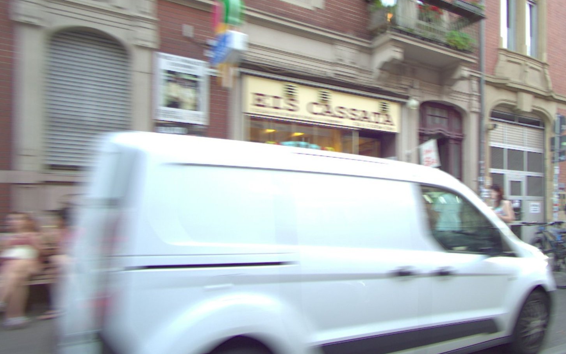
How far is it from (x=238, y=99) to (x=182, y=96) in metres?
0.93

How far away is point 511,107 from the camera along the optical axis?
34.2 ft

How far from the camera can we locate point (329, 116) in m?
7.44

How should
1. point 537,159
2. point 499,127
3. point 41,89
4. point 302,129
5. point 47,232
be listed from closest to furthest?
point 47,232 < point 41,89 < point 302,129 < point 499,127 < point 537,159

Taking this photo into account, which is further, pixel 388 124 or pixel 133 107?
pixel 388 124

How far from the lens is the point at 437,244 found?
9.28ft

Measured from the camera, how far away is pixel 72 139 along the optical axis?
18.6 ft

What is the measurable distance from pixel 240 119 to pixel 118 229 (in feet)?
16.0

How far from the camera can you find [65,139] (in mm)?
5660

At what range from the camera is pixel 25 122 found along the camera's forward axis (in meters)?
5.29

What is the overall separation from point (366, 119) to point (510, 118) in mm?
5448

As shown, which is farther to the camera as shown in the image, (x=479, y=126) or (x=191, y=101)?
(x=479, y=126)

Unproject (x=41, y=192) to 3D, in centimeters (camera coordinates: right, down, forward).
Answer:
(-318, 21, 532)

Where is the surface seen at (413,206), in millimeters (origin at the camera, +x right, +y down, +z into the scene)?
(1022, 225, 2924)

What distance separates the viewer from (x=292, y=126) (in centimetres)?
798

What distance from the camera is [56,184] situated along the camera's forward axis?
5404 mm

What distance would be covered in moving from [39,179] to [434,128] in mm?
7901

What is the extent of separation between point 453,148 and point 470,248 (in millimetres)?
7232

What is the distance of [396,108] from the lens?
27.3ft

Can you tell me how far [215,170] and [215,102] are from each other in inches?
175

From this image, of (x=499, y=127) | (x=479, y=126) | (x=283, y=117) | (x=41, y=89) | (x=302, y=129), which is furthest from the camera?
(x=499, y=127)

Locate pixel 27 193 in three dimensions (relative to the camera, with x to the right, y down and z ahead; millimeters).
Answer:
(-3318, 219, 5243)

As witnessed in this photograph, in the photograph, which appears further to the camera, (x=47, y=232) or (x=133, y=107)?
(x=133, y=107)
